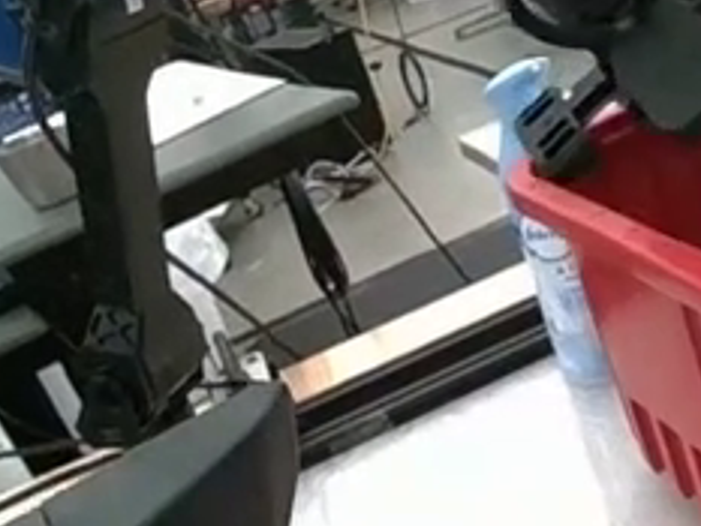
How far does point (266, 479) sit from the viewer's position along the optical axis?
95 millimetres

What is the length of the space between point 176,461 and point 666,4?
425 mm

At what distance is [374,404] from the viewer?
79.7 centimetres

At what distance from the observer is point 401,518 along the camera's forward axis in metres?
0.664

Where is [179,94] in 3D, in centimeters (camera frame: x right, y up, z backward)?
(-21.4, 21.7, -129.9)

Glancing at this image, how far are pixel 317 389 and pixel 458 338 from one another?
0.123m

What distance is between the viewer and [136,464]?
8.6cm

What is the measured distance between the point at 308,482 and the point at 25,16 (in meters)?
0.380

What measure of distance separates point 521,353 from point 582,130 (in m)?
0.297

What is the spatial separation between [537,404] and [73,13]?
16.42 inches

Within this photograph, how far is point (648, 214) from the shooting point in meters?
0.564

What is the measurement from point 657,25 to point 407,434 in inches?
15.93

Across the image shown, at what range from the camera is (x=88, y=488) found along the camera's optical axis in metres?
0.080

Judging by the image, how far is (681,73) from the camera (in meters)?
0.448

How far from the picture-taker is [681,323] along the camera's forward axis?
41.3 cm

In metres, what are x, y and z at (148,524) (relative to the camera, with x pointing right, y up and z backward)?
(-0.014, -0.019, -0.074)

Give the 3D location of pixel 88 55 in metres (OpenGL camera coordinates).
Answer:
(-0.144, 0.117, -0.574)

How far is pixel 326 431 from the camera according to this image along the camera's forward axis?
2.582 ft
